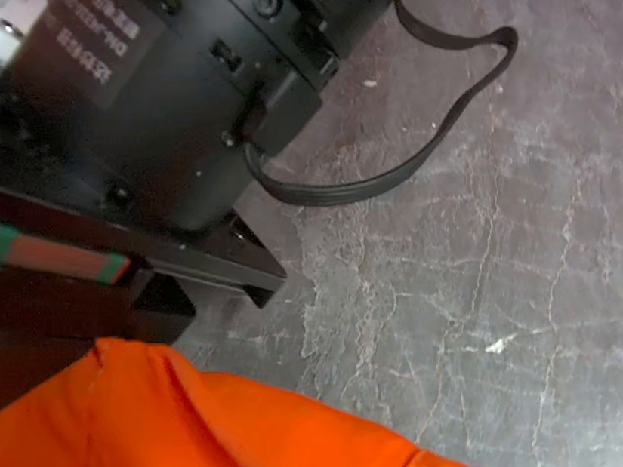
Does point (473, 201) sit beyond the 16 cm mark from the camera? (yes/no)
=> Yes.
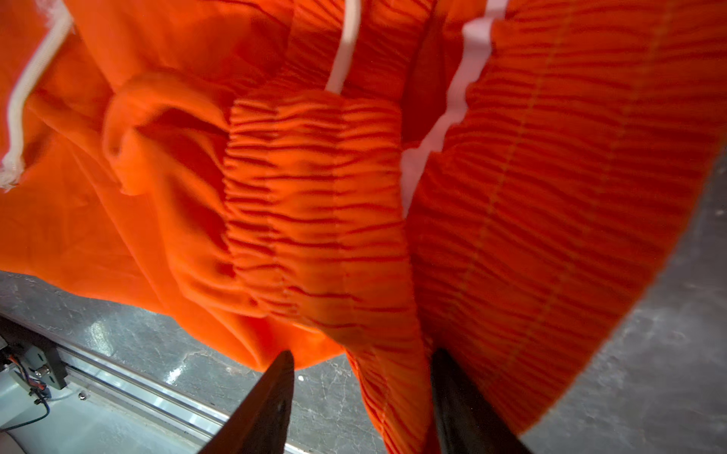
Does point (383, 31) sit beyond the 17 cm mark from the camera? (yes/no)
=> No.
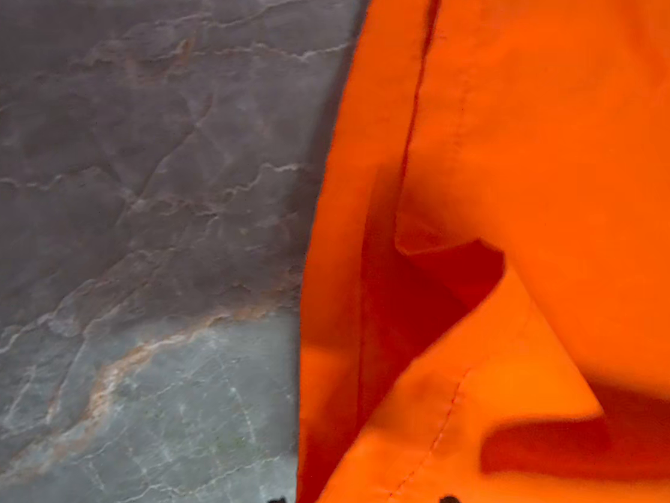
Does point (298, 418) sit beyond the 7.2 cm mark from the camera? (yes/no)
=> Yes.
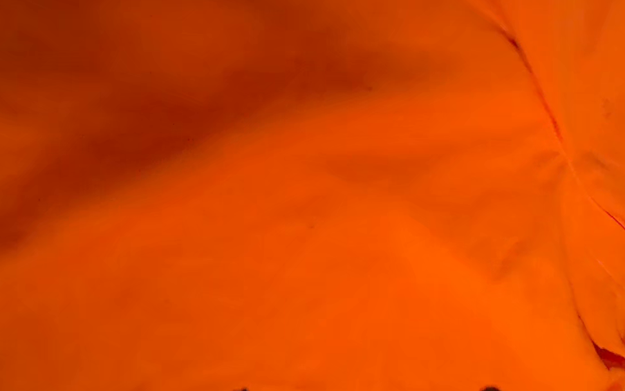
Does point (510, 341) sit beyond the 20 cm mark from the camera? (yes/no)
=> Yes.
